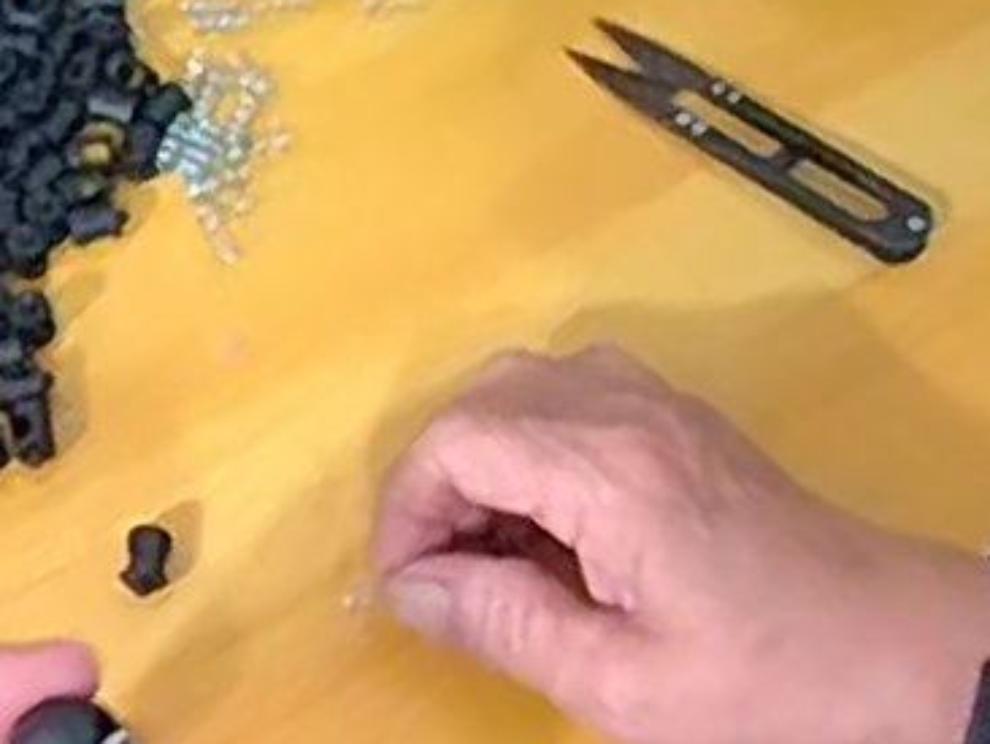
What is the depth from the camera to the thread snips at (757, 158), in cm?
43.4
